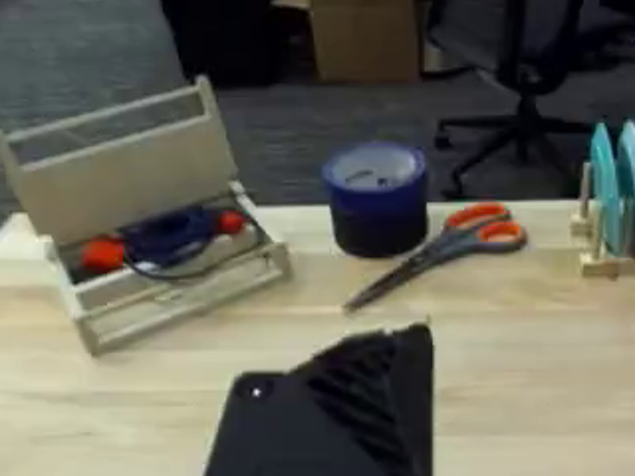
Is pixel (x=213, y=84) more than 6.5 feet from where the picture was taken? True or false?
true
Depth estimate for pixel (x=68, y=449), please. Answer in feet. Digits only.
1.8
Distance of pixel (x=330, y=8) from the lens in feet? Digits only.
10.3
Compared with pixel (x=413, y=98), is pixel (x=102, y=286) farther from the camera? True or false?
false
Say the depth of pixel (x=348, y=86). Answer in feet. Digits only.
10.8
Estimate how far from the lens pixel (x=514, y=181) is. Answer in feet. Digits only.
7.9
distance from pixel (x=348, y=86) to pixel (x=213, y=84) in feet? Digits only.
2.0
